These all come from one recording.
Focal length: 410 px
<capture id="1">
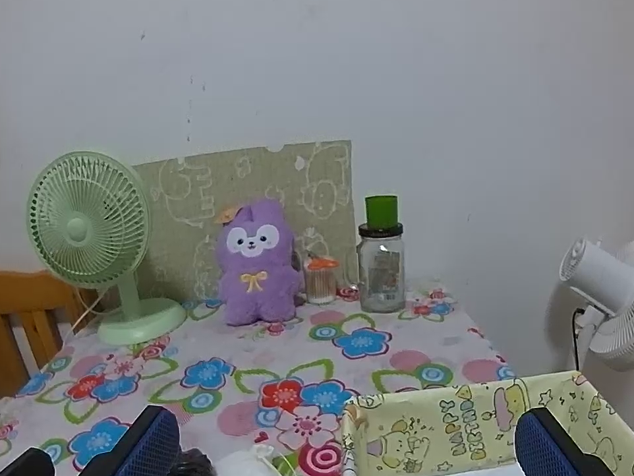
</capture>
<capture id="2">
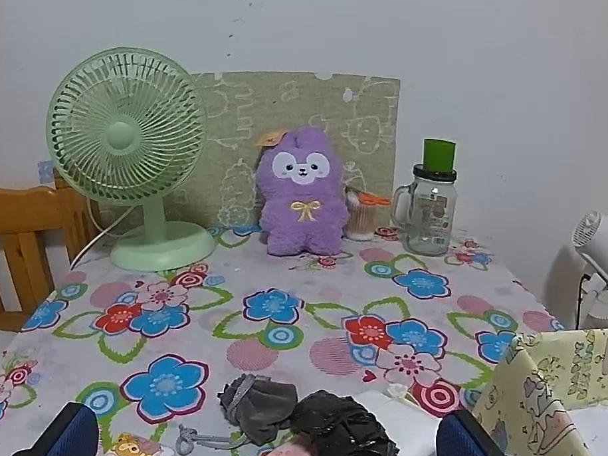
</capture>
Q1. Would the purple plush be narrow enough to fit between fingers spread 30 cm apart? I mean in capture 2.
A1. Yes.

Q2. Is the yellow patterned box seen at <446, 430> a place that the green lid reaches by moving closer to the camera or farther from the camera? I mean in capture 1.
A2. Closer.

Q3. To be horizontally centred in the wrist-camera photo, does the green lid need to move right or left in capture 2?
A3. Left.

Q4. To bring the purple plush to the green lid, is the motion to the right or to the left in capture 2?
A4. Right.

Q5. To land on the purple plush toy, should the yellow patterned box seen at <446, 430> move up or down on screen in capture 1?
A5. Up.

